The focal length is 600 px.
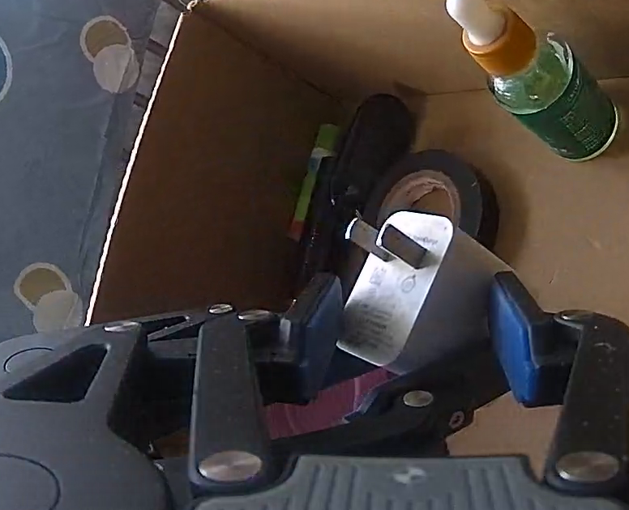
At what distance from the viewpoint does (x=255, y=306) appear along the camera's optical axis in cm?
32.7

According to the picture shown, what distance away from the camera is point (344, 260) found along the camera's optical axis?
12.37 inches

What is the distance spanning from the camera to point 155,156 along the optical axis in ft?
0.908

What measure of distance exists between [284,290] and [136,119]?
1257mm

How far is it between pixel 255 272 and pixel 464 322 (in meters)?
0.193

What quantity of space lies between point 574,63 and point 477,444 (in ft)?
0.518

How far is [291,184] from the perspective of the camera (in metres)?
0.332

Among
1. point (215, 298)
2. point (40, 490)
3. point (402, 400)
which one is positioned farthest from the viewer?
point (215, 298)

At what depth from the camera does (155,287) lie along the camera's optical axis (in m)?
0.285

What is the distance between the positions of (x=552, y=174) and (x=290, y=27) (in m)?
0.138

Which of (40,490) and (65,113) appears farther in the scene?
(65,113)

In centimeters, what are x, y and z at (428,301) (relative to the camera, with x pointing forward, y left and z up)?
(13.7, -2.6, -1.1)

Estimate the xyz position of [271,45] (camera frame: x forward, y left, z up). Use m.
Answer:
(0.296, 0.024, 0.105)

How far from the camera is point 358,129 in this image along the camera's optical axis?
29.9 cm

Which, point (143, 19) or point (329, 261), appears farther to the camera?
point (143, 19)

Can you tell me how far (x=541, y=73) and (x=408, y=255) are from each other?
93 millimetres

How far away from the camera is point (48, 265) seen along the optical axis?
51.91 inches

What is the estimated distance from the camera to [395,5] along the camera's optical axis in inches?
8.92

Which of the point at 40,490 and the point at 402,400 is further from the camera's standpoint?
the point at 402,400

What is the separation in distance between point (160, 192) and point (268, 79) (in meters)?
0.085

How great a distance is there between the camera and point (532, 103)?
197mm

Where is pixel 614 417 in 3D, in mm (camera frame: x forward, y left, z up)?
(66, -35, -21)

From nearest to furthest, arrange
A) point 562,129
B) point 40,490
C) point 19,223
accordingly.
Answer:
point 40,490
point 562,129
point 19,223
